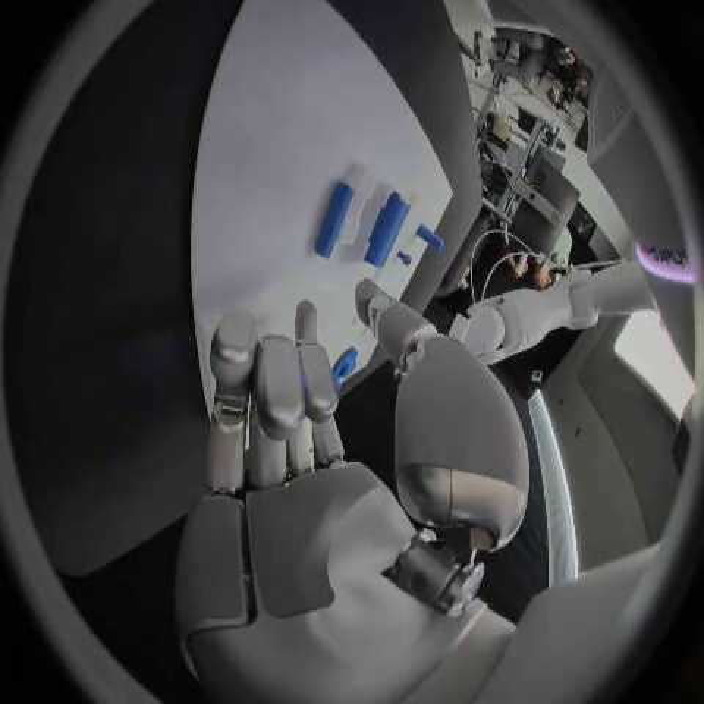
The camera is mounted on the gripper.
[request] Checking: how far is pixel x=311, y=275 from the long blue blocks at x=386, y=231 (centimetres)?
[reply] 8.1 cm.
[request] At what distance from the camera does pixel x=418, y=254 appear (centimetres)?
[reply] 33.4 cm.
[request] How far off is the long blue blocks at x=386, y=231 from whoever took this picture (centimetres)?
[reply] 17.8 cm.
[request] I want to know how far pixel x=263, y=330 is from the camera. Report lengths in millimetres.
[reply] 170 mm.
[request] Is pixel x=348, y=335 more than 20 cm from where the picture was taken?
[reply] Yep.
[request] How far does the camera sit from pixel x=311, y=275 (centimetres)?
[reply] 17.5 cm.
